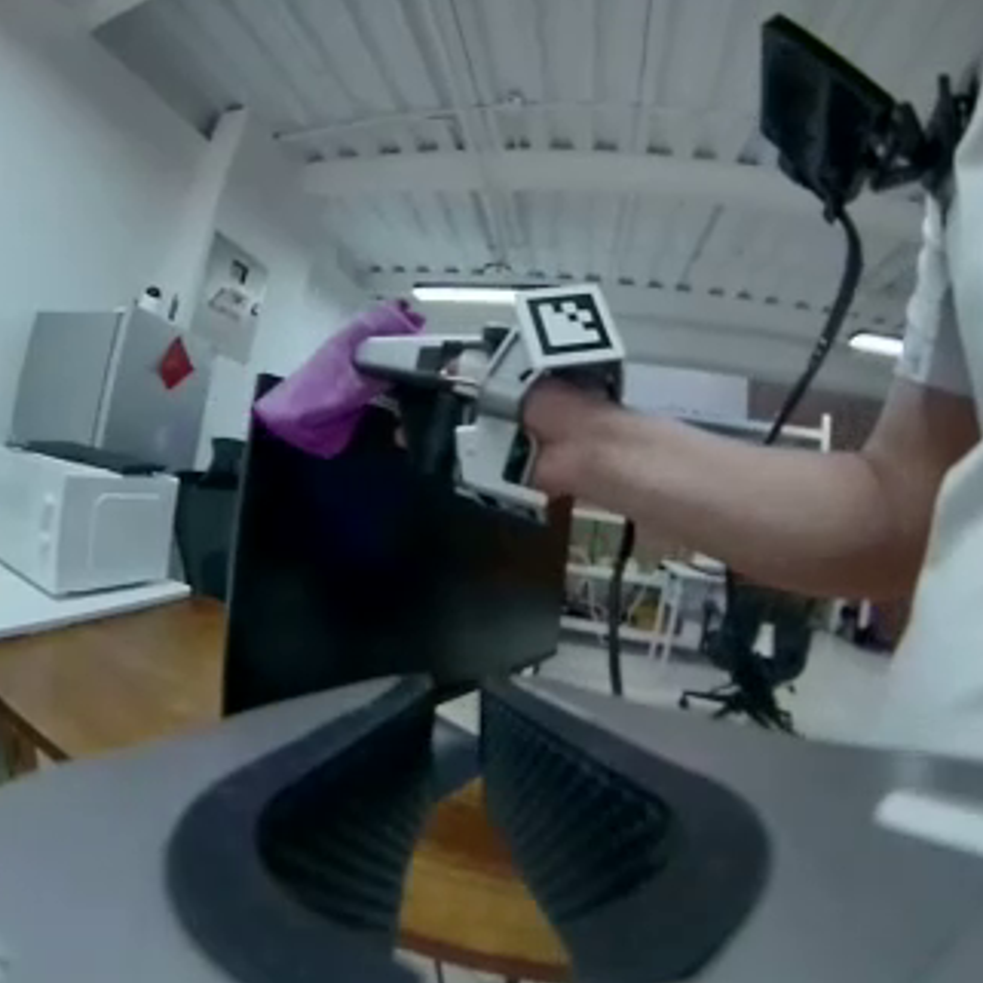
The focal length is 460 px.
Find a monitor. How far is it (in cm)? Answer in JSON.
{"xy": [356, 561], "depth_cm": 43.7}
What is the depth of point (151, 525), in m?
0.918
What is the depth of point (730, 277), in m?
2.812
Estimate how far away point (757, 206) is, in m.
1.776
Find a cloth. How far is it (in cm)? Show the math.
Pixel: (332, 378)
Edge pixels: (318, 348), (373, 402)
Apparent size = sqrt((373 - 318)^2 + (402 - 348)^2) = 77 px
Actual size: about 5.9 cm
Depth = focal length * actual size / apparent size = 460 * 5.9 / 77 = 35.2 cm
